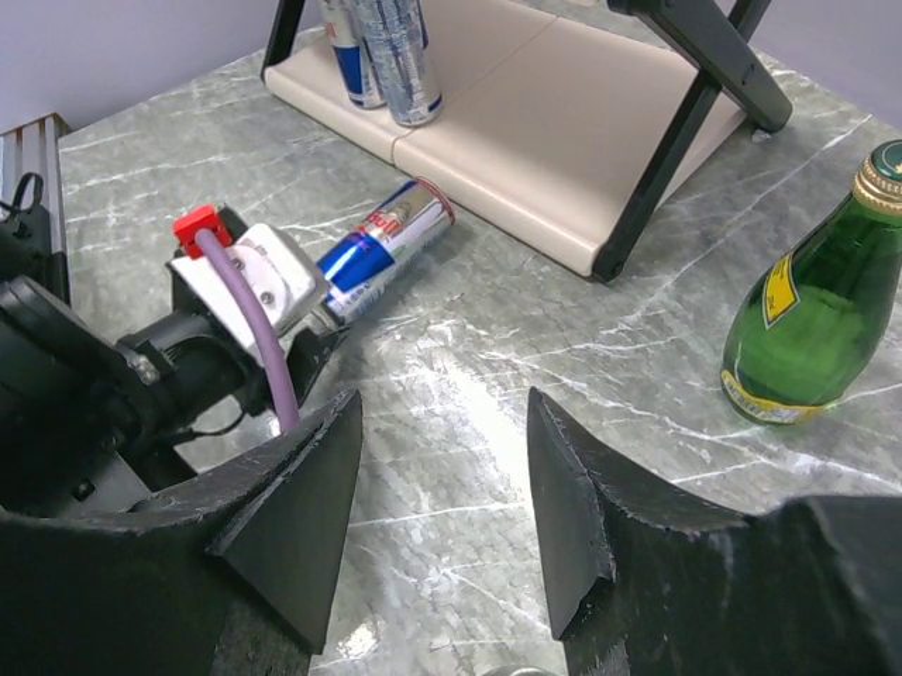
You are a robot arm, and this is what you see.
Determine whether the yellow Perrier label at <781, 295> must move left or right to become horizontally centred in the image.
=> Left
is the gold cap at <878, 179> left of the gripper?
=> No
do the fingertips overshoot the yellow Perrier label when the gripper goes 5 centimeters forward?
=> No
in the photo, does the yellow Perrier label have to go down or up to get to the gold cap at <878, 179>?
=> Up
